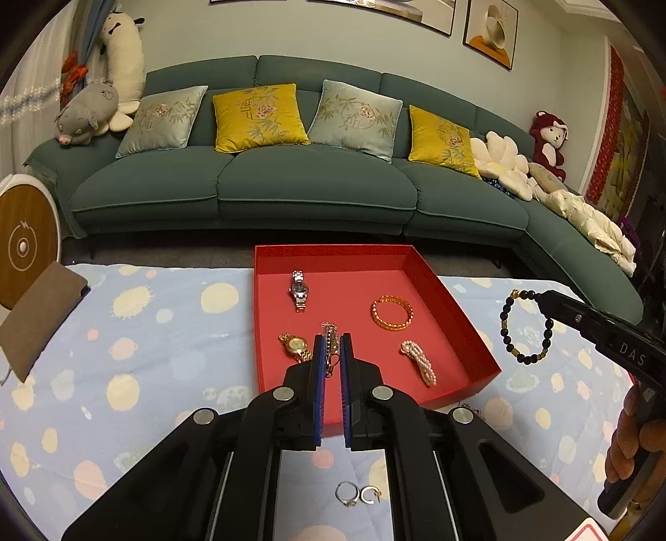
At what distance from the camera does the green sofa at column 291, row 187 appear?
approx. 783 millimetres

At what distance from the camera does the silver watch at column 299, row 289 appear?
approx. 330 millimetres

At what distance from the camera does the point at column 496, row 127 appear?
approx. 1329 millimetres

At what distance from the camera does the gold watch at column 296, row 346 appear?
approx. 259 millimetres

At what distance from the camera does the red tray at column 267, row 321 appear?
approx. 296 millimetres

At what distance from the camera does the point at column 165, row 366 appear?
approx. 222 millimetres

